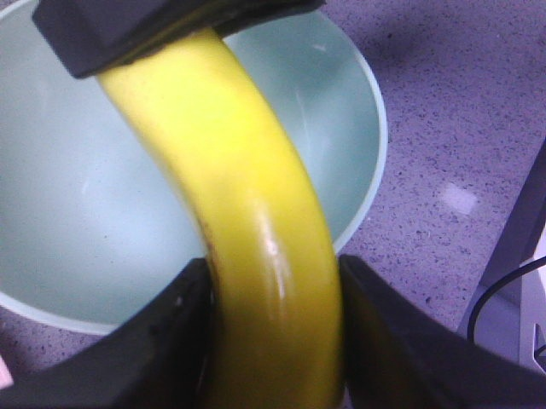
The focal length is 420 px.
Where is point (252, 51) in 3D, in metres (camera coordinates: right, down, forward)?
(-0.013, -0.085, 0.262)

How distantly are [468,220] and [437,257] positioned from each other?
0.129ft

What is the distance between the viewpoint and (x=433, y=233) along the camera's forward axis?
27.6 cm

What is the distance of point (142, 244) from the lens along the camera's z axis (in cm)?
23.8

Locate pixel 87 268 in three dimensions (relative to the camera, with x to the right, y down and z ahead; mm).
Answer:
(-90, 39, 204)

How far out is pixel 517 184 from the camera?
0.996 feet

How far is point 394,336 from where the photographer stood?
77mm

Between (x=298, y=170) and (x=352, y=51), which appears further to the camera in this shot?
(x=352, y=51)

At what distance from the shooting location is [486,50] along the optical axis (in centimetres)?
37.6

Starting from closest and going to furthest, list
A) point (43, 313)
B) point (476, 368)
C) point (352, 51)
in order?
1. point (476, 368)
2. point (43, 313)
3. point (352, 51)

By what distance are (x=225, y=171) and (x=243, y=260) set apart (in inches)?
0.83

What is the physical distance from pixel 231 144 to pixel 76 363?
5.4 cm

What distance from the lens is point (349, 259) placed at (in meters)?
0.111

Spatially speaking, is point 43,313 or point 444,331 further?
point 43,313

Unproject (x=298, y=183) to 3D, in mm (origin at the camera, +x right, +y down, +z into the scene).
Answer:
(6, -1, 103)

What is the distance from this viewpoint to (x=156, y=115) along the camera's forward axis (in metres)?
0.103

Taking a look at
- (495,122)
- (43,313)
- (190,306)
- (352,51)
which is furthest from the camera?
(495,122)

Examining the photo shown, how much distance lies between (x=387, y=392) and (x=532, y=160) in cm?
29.8

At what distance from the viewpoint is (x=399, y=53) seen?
0.362 m

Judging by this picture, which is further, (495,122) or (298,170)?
(495,122)

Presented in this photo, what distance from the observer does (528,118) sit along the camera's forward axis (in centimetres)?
33.9

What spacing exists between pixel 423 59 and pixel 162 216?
25.7cm

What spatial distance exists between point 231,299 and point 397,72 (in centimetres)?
30.1
